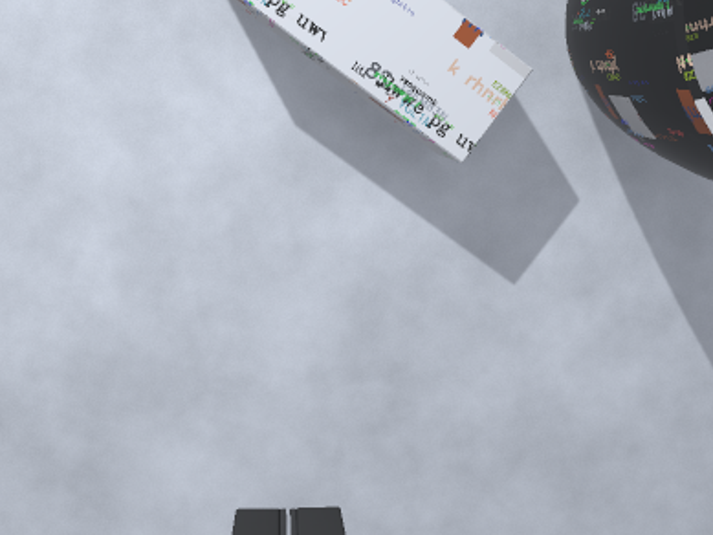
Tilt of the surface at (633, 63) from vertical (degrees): 3
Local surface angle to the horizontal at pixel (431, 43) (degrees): 0
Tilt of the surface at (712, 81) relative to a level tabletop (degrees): 0
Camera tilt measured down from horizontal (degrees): 74
